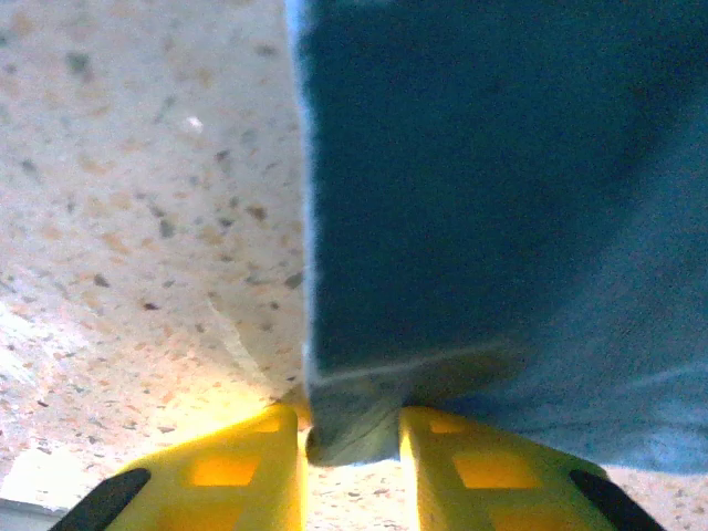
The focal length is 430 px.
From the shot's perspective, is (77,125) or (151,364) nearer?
(77,125)

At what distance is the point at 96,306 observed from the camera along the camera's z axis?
7.2cm

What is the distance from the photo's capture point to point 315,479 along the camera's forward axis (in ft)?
0.37

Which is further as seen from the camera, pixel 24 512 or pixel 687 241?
pixel 24 512

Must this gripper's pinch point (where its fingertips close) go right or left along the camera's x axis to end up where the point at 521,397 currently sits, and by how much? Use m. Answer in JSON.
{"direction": "right", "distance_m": 0.031}

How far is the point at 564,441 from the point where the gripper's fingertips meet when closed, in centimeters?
4.5

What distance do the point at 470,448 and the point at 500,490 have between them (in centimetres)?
1.2

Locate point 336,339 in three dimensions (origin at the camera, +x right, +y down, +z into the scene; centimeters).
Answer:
(-0.3, 1.3, 7.3)

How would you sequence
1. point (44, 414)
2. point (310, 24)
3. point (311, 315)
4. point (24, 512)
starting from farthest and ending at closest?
point (24, 512), point (44, 414), point (311, 315), point (310, 24)

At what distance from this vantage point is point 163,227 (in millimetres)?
61

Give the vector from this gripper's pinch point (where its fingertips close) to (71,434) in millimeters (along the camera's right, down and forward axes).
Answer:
(-67, 5, 5)

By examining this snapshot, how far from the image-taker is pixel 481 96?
0.05 metres

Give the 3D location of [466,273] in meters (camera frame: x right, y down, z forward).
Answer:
(0.016, 0.001, 0.063)

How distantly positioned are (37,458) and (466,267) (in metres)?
0.12

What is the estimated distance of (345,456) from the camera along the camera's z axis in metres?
0.10

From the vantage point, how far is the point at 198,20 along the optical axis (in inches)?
1.72

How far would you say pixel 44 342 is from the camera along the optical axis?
7.7cm

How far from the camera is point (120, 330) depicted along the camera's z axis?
0.07 meters

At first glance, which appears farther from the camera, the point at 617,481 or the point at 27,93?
the point at 617,481

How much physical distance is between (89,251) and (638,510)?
84 mm

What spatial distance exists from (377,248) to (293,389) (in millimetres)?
40

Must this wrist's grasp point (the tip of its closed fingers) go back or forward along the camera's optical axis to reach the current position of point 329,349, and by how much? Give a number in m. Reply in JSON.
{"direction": "back", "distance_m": 0.018}

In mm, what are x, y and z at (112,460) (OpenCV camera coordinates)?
(-61, 49, 107)

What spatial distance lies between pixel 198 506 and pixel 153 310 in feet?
0.10

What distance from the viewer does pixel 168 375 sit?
0.08m

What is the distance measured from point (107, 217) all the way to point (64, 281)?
0.02 m

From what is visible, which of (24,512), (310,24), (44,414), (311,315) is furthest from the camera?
(24,512)
